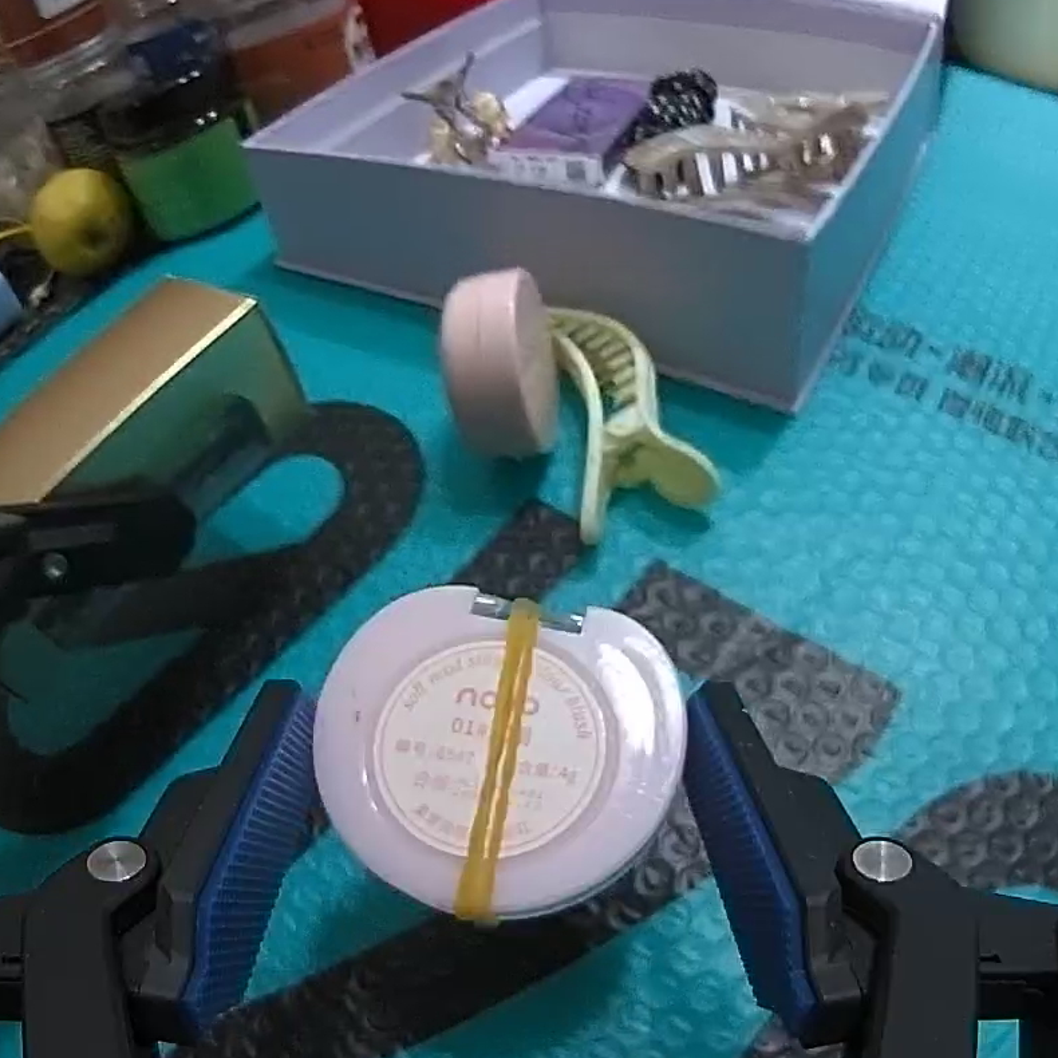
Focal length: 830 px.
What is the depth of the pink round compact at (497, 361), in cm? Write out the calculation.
Actual span ≈ 4.7 cm
Edges: (484, 275), (512, 456)
Span in the image = √((512 - 484)² + (456 - 275)²) = 183 px
Depth = focal length · actual span / span in the image = 830 · 4.7 / 183 = 21.3 cm
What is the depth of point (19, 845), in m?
0.17
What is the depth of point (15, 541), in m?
0.13
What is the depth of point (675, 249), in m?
0.21
